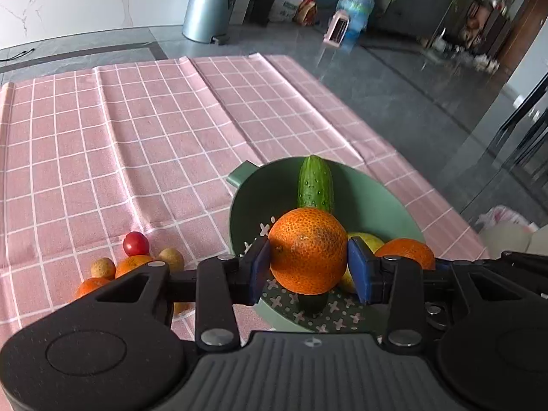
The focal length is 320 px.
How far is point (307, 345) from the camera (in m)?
0.058
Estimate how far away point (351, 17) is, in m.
2.272
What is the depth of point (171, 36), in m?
1.454
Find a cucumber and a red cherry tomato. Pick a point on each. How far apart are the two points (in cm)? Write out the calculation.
Cucumber: at (316, 192), depth ≈ 30.6 cm
Red cherry tomato: at (135, 244), depth ≈ 25.1 cm
Difference in the image plane ≈ 17.0 cm
Depth difference = 30.6 - 25.1 = 5.5 cm
Total distance = sqrt(difference in the image plane^2 + depth difference^2) = sqrt(17.0^2 + 5.5^2) = 17.9 cm
